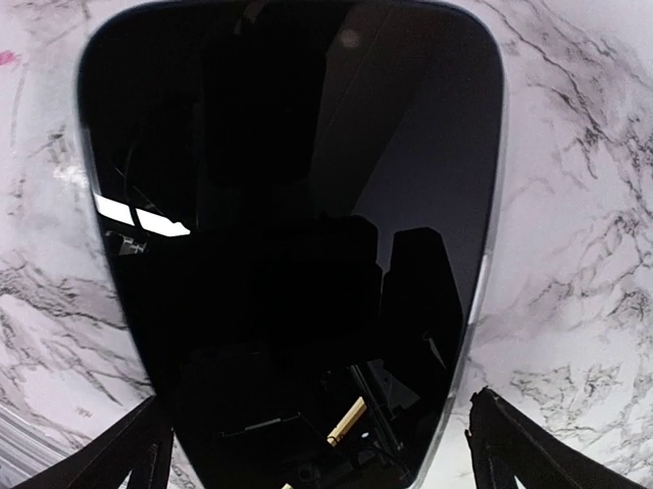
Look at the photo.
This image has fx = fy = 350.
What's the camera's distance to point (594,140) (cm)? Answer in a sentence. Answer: Along the camera's viewing axis, point (594,140) is 7.3 centimeters out.
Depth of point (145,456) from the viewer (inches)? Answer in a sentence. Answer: Point (145,456) appears at a camera distance of 3.1 inches.
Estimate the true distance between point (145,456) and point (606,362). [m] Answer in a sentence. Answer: Point (145,456) and point (606,362) sit about 0.165 meters from each other.
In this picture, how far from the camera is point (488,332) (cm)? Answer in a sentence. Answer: The estimated depth of point (488,332) from the camera is 9.1 centimeters.
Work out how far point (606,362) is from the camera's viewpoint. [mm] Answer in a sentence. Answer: In camera coordinates, point (606,362) has a depth of 102 millimeters.
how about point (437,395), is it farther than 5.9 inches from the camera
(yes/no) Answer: no
